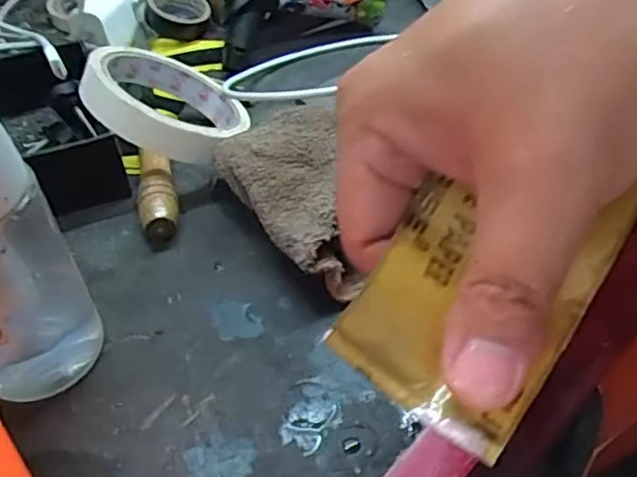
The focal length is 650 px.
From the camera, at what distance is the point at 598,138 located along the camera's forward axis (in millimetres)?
141

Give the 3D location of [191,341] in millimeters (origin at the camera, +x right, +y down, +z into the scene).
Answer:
(-57, 46, 287)

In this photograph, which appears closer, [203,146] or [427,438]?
[427,438]

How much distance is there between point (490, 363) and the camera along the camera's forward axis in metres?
0.152

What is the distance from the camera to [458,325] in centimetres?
15.7

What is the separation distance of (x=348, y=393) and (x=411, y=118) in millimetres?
137

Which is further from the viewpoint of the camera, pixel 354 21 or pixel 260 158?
pixel 354 21

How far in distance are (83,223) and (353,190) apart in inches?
8.75

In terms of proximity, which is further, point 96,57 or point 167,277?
point 96,57

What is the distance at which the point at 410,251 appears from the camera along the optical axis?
0.563 ft

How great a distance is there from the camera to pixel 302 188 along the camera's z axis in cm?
30.4

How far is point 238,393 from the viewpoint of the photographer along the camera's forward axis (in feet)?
0.871

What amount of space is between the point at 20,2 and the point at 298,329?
459 millimetres

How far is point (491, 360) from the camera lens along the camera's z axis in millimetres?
152

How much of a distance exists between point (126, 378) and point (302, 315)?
8.1 cm

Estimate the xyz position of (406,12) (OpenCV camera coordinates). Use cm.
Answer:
(7.0, -18.0, 51.5)

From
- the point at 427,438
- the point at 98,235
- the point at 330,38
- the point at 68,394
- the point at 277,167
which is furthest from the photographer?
the point at 330,38

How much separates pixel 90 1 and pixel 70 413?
33.5 centimetres

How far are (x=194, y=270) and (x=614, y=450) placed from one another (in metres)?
0.199

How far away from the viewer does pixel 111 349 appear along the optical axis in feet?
0.943

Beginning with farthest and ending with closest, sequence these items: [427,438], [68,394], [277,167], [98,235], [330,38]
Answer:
[330,38] > [98,235] > [277,167] > [68,394] > [427,438]

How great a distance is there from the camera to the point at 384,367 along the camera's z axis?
16.4 centimetres

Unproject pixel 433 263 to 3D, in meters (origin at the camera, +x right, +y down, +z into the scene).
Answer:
(0.031, 0.007, 0.173)
